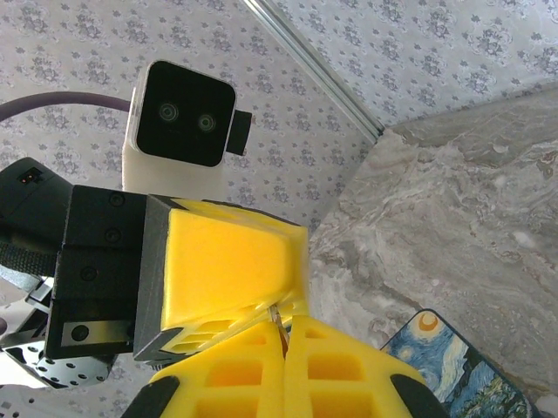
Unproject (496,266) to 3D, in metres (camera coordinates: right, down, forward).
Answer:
(0.254, 0.068, 0.396)

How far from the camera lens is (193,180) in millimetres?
168

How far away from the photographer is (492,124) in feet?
1.831

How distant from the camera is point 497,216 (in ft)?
1.437

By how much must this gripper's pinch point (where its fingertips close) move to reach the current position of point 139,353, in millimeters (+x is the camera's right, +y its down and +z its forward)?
(-49, 14, 21)

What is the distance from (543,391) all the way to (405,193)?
0.374 meters

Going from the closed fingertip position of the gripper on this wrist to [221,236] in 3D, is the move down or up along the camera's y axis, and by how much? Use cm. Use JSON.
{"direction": "up", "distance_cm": 2.8}

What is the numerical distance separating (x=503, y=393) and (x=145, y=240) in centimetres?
27.7

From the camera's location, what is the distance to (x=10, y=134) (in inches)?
24.10

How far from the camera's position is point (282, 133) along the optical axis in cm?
81.9

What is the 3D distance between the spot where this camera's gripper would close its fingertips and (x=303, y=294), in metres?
0.013

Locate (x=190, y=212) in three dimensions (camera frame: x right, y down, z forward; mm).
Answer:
(-27, 1, 101)

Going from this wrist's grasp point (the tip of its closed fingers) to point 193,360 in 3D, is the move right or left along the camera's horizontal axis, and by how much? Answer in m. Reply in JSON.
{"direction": "left", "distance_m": 0.019}

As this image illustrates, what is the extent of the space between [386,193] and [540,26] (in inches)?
13.14

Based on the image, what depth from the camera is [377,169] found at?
74.8cm

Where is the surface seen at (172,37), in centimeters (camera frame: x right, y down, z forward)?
(-22.7, -36.3, 70.9)

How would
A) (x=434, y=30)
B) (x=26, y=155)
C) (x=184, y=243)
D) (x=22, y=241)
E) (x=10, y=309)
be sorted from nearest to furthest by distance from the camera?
(x=184, y=243) → (x=22, y=241) → (x=10, y=309) → (x=434, y=30) → (x=26, y=155)

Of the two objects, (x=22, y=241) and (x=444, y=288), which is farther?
(x=444, y=288)

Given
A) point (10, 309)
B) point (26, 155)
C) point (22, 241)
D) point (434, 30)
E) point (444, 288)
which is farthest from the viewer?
point (26, 155)

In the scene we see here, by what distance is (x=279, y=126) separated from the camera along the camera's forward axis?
81.5cm

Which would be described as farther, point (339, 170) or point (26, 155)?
point (339, 170)

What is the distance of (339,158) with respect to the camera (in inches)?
34.91

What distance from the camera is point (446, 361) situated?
29.3 centimetres

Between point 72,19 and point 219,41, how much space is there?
28.1 cm

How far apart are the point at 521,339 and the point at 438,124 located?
18.34 inches

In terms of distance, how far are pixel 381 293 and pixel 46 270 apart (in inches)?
17.10

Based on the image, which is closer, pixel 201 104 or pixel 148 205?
pixel 148 205
